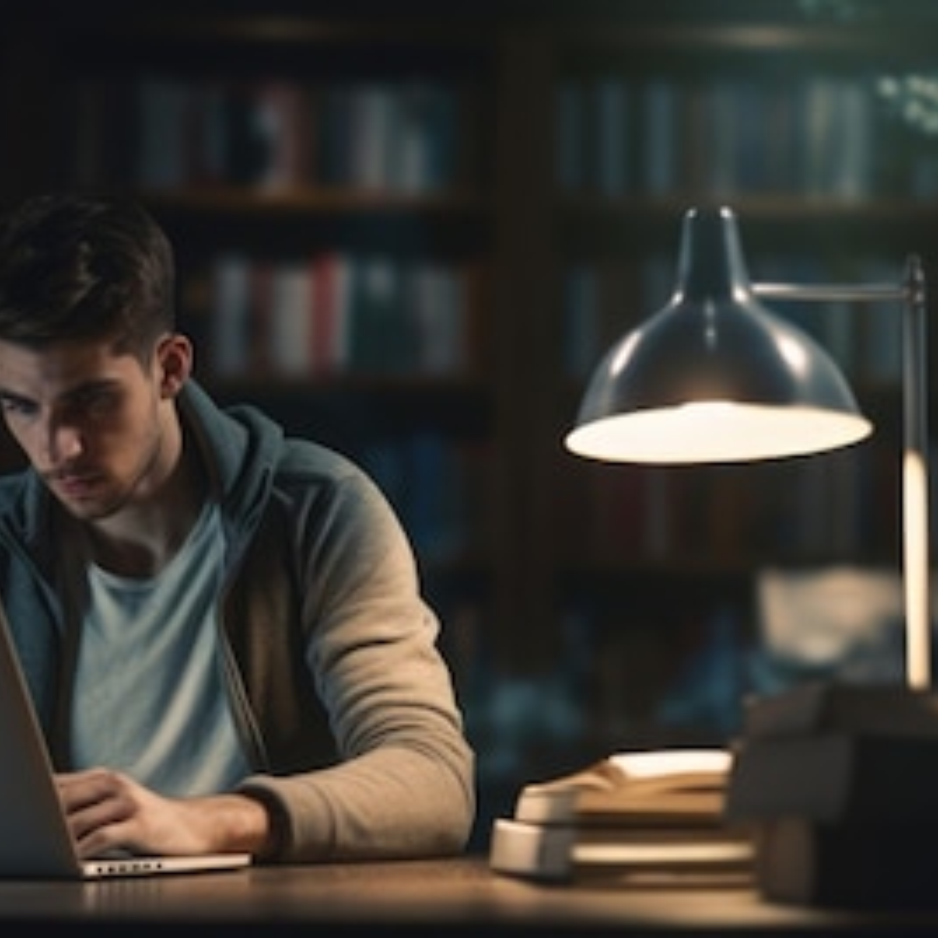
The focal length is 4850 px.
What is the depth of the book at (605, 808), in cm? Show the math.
Opposite edges: (489, 846), (753, 846)
Real span: about 15.1 cm
Apparent span = 753 - 489 = 264 px
Depth = focal length * real span / apparent span = 4850 * 15.1 / 264 = 277.4 cm
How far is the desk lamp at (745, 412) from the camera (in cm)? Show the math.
Opposite edges: (908, 257), (912, 691)
Real span: about 26.8 cm
Apparent span = sqrt((912 - 908)^2 + (691 - 257)^2) = 434 px
Depth = focal length * real span / apparent span = 4850 * 26.8 / 434 = 299.5 cm
